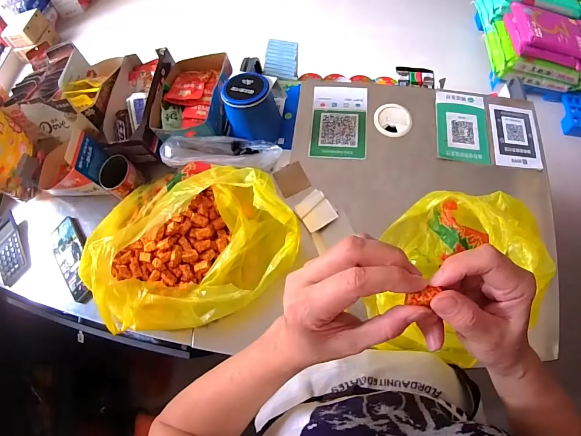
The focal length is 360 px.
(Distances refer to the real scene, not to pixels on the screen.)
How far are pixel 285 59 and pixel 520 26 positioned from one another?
1.257 m

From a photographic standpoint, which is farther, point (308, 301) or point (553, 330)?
point (553, 330)

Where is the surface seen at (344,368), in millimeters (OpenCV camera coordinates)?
(58, 174, 390)

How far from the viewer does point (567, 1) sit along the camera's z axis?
1.122m

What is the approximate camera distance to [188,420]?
0.954ft

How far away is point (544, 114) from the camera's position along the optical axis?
57.79 inches

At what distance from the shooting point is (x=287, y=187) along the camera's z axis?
59.3 cm

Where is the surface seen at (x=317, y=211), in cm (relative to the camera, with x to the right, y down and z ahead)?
(4.1, -1.0, 54.5)

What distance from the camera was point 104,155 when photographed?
0.576 metres

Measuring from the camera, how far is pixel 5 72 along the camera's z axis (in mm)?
1511

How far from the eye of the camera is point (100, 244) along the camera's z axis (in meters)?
0.449

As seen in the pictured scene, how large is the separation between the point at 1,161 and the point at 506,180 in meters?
0.907

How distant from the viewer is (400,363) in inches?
15.09

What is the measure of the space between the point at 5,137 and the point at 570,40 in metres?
1.976

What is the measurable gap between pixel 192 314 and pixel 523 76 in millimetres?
1660

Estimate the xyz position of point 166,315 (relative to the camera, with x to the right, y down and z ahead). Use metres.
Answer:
(-0.173, 0.136, 0.468)

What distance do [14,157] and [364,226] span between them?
658 mm

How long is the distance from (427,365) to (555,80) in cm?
165.6

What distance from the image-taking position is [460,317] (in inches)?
7.64
